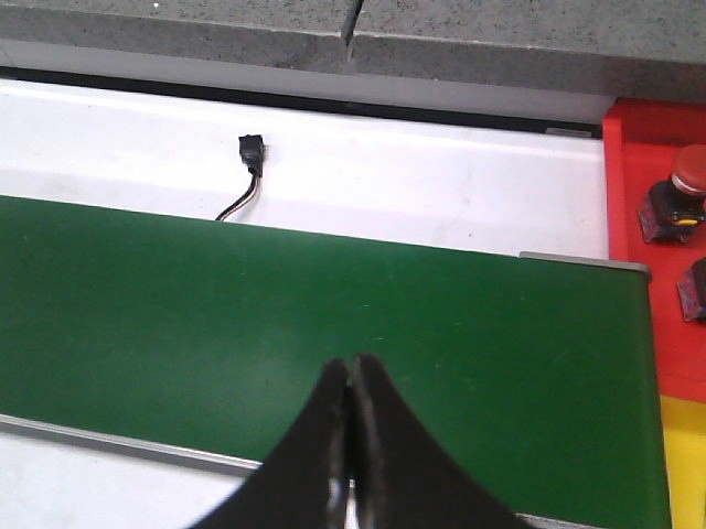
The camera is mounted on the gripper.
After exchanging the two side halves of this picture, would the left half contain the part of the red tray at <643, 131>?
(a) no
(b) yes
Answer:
b
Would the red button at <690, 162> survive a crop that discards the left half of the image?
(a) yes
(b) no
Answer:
a
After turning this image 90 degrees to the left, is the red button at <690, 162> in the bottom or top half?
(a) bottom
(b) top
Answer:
b
